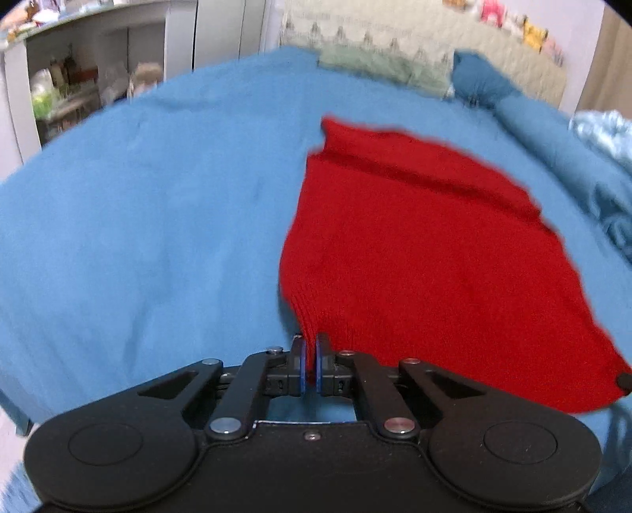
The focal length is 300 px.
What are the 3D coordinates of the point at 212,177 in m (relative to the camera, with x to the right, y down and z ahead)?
(-0.114, -0.105, 0.306)

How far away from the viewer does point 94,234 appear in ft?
0.714

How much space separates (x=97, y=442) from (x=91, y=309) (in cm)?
18.0

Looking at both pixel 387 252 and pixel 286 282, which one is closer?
pixel 286 282

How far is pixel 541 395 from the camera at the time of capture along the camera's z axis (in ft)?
0.562

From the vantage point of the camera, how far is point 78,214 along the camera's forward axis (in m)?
0.228

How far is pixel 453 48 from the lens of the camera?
3.837ft

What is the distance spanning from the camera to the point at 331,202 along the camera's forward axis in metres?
0.303

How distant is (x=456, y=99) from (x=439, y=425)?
1.601m

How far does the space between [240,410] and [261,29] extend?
78.43 inches

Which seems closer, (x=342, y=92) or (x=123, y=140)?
(x=123, y=140)

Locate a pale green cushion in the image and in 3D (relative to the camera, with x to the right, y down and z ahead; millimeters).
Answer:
(383, 65), at (324, -938, 1070)

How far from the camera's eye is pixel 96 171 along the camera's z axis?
282 millimetres

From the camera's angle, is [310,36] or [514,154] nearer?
[514,154]

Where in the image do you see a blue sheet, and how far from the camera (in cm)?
[138,221], 23.9 cm

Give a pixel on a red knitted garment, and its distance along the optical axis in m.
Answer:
(427,253), 0.264 m

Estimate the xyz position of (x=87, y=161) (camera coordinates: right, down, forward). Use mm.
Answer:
(-313, -151, 295)

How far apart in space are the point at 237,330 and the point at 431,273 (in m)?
0.169

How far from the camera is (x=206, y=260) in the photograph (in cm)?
22.5

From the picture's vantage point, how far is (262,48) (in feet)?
4.740
